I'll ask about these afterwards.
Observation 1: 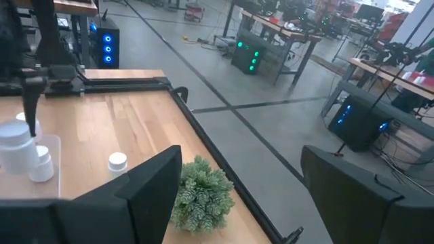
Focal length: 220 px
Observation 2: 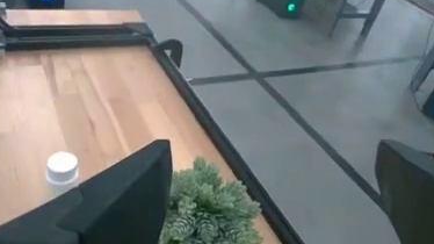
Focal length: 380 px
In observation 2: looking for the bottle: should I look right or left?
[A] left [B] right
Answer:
[A] left
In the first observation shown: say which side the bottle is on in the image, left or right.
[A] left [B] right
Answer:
[A] left
